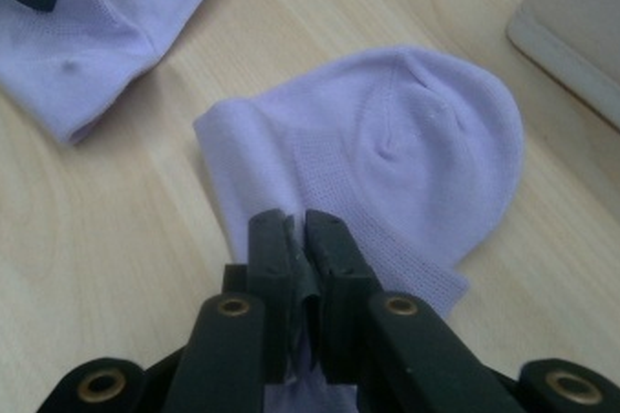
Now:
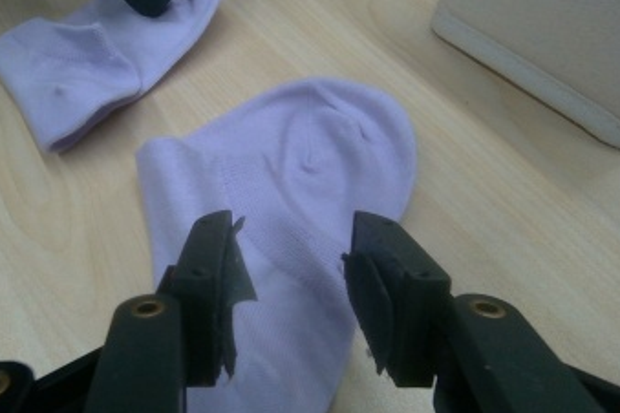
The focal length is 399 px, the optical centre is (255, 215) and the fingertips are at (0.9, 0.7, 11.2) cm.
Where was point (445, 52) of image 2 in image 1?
[522, 68]
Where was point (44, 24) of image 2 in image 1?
out of view
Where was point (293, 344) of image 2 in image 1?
out of view
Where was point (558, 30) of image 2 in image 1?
out of view
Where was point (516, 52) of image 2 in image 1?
[618, 80]
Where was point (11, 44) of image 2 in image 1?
out of view
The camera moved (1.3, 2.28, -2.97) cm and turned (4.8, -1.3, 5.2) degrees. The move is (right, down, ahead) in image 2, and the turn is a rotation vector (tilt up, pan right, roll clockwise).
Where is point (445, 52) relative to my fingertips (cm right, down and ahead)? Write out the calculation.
In image 1: (522, 68)
Lens distortion: small
With the camera's turn undone = (522, 68) rotated by (-4.8, 1.3, -5.2) degrees = (514, 80)
Parallax in x = 514 − 445 = 69 px
Pixels from centre = 514 − 255 = 259 px
Depth = (focal length × move right − pixels from centre × move ahead) / parallax = (399 × 1.3 − 259 × (-2.97)) / 69 = (518.7 − (-769.23)) / 69 = 1287.93 / 69 = 18.7 cm
Right of the camera = (x − centre x) × depth / focal length = (445 − 255) × 18.7 / 399 = 8.9 cm
Down from the camera = (y − centre y) × depth / focal length = (52 − 215) × 18.7 / 399 = -7.6 cm
From the fingertips = (right, down, depth) − fingertips = (8.9, -7.6, 18.7) − (0.9, 0.7, 11.2) = (8.0, -8.3, 7.5) cm
Between the fingers? no
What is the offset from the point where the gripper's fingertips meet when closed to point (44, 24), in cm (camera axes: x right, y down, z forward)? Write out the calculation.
In image 1: out of view, so can't triangulate
Estimated depth ≈ 20.1 cm
Right of the camera = (x − centre x) × depth / focal length = (44 − 255) × 20.1 / 399 = -10.6 cm
Down from the camera = (y − centre y) × depth / focal length = (24 − 215) × 20.1 / 399 = -9.6 cm
From the fingertips = (right, down, depth) − fingertips = (-10.6, -9.6, 20.1) − (0.9, 0.7, 11.2) = (-11.5, -10.3, 8.9) cm
Between the fingers? no
